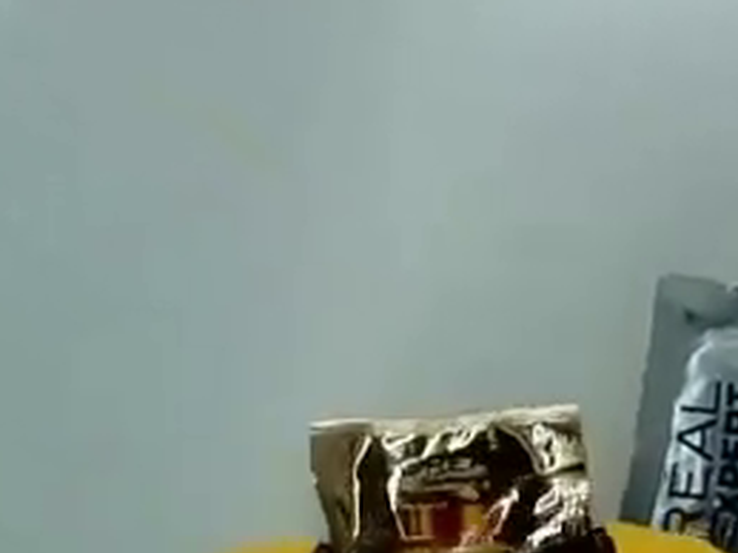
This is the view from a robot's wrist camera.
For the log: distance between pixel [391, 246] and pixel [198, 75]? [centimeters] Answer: 10 centimeters
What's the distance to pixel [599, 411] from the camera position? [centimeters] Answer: 13 centimeters
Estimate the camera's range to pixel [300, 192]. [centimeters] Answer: 17 centimeters
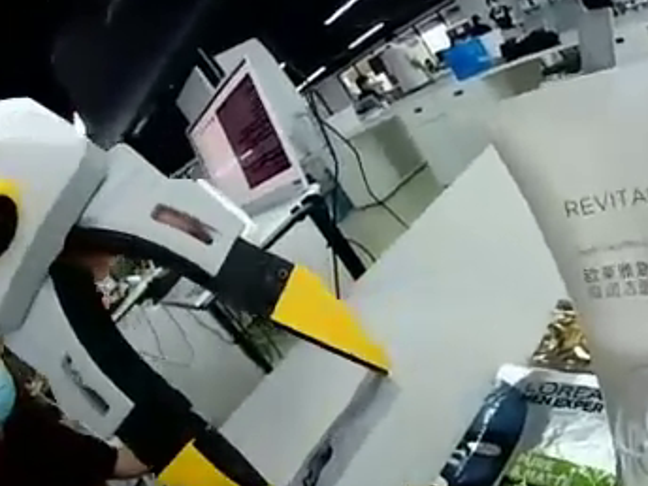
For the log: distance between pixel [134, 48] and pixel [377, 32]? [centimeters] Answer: 520 centimeters
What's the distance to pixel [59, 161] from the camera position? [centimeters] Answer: 10 centimeters
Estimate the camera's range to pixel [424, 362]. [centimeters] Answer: 32 centimeters
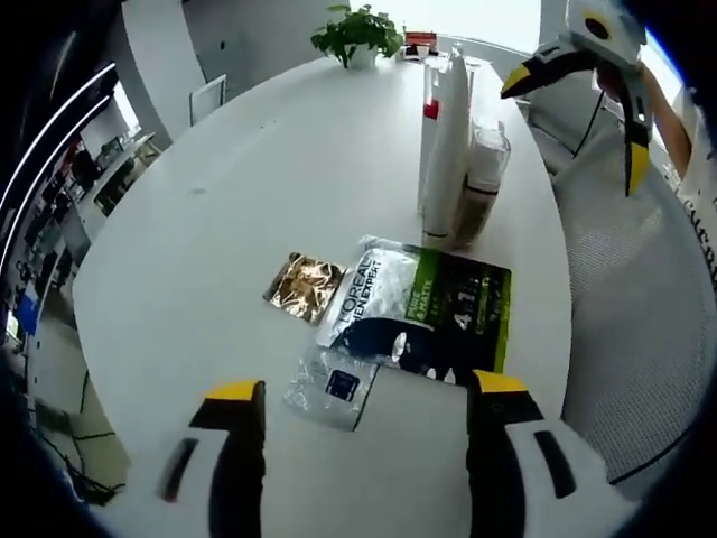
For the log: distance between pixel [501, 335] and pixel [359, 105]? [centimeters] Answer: 53 centimeters
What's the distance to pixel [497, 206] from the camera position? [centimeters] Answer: 25 centimeters
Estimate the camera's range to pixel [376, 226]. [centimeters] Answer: 25 centimeters
